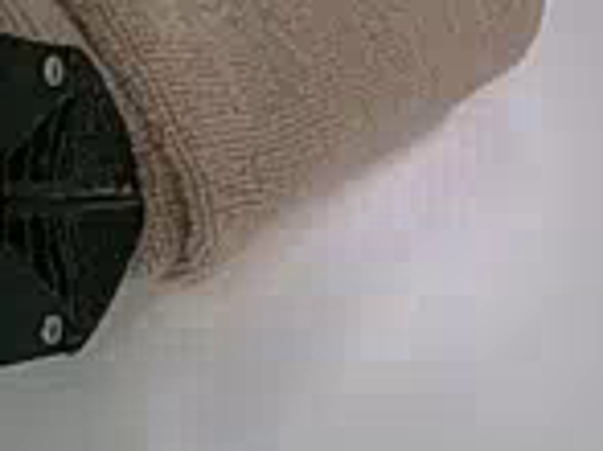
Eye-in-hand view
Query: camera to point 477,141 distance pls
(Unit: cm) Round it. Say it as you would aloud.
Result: thirty-three centimetres
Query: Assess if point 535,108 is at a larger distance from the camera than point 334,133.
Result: yes
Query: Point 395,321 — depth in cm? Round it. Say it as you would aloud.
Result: twenty-seven centimetres
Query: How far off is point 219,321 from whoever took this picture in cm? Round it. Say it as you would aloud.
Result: twenty-four centimetres
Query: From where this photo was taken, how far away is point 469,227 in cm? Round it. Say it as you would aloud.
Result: thirty-one centimetres
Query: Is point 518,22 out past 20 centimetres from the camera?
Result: yes
